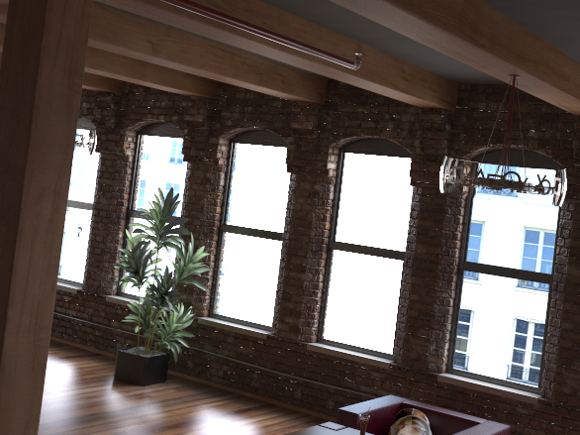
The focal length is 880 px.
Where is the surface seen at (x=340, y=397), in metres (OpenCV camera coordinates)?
(0.50, 1.77, 8.74)

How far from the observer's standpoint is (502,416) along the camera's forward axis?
7.79 m

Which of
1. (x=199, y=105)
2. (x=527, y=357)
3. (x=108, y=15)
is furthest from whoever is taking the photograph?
(x=199, y=105)

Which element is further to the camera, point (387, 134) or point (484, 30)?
point (387, 134)

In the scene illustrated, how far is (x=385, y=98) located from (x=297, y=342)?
2639mm

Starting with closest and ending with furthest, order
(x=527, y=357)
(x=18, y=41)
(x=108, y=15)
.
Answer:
1. (x=18, y=41)
2. (x=108, y=15)
3. (x=527, y=357)

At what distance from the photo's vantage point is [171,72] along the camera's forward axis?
918 cm

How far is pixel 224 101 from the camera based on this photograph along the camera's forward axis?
9.72 m

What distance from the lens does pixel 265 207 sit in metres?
9.61

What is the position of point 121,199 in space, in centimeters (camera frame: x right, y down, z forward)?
(-205, -22, 1071)

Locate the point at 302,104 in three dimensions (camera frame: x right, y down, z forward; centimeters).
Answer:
(13, -115, 889)

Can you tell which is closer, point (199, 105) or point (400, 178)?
point (400, 178)

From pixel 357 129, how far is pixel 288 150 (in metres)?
0.86

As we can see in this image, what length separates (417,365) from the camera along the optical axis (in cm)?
828

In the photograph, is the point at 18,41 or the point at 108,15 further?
the point at 108,15

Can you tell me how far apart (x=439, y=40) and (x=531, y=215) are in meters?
3.57

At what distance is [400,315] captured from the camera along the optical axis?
8.47 metres

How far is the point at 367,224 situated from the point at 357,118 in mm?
1075

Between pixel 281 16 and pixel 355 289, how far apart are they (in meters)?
3.82

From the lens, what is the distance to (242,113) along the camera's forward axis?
955 centimetres

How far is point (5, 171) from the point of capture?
4.33 meters

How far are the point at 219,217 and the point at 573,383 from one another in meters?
4.27

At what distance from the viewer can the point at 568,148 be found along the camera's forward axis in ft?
24.6
